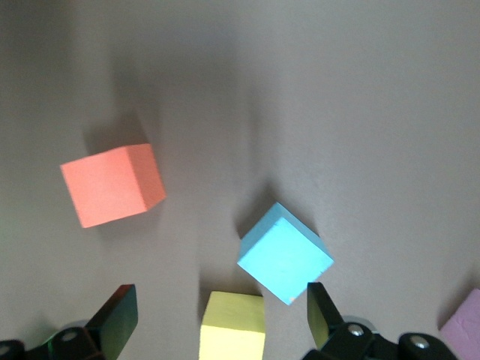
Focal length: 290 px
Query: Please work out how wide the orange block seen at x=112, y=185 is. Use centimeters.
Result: Looks like 8.1 centimeters.
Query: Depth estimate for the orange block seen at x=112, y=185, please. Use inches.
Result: 9.6 inches, roughly.
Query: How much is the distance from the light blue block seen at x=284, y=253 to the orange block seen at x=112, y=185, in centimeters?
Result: Somewhere around 15.7 centimeters.
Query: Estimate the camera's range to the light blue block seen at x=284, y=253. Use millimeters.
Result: About 247 millimeters.
